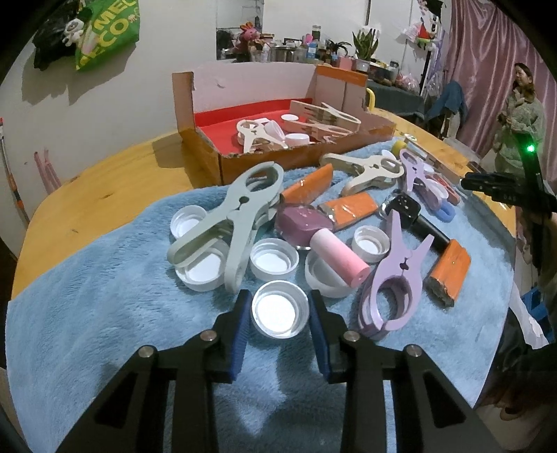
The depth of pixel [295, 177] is 0.197 m.
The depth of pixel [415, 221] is 0.172 m.
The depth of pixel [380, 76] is 1.049 m.
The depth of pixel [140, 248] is 0.138 m.
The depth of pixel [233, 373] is 0.065 m.
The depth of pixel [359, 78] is 0.261 m.
